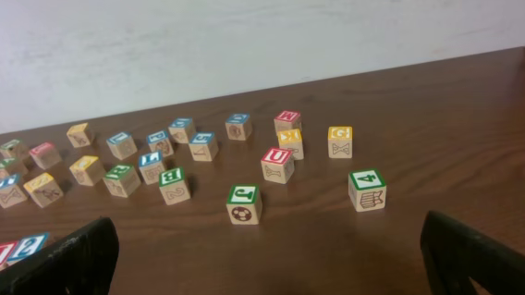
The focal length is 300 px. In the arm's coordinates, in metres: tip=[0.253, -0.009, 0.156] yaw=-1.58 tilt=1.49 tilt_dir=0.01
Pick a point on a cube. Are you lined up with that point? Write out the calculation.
Cube: at (175, 190)
Going straight down, the gripper lands: below the image
Offset right in the image ≈ -0.133 m
Offset up in the image ≈ 0.212 m
Image right, in the arm's axes = (cos(yaw), sin(yaw)) = (cos(-1.58), sin(-1.58)) = (-0.009, -1.000)
Image up, in the arm's axes = (-sin(yaw), cos(yaw)) = (1.000, -0.009)
Move = offset right · image right + offset up · image up = -0.133 · (-0.009, -1.000) + 0.212 · (1.000, -0.009) = (0.213, 0.131) m
Goal = tip + move = (0.253, -0.009) + (0.213, 0.131) = (0.466, 0.122) m
Distance to move = √(0.213² + 0.131²) = 0.250 m
Lined up (within 0.02 m)? 0.250 ≥ 0.02, so no
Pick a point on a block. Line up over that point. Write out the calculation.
Block: at (368, 189)
Going straight down, the gripper lands: below the image
Offset right in the image ≈ 0.081 m
Offset up in the image ≈ 0.169 m
Image right, in the arm's axes = (cos(yaw), sin(yaw)) = (cos(-1.58), sin(-1.58)) = (-0.009, -1.000)
Image up, in the arm's axes = (-sin(yaw), cos(yaw)) = (1.000, -0.009)
Move = offset right · image right + offset up · image up = 0.081 · (-0.009, -1.000) + 0.169 · (1.000, -0.009) = (0.168, -0.083) m
Goal = tip + move = (0.253, -0.009) + (0.168, -0.083) = (0.421, -0.092) m
Distance to move = √(0.168² + (-0.083)²) = 0.187 m
Lined up to begin with (within 0.02 m)? 0.187 ≥ 0.02, so no
